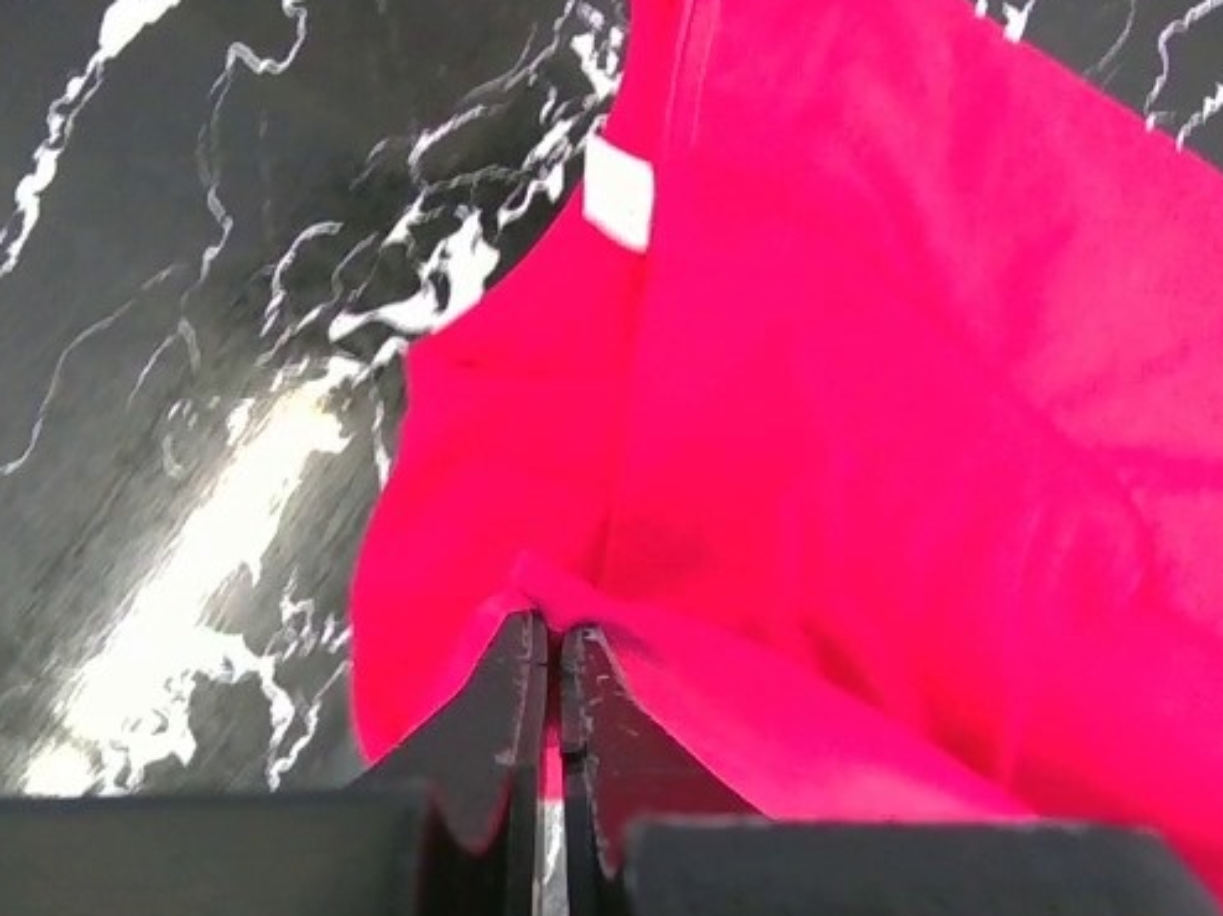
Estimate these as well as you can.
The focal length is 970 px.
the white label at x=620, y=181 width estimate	0.8 inches
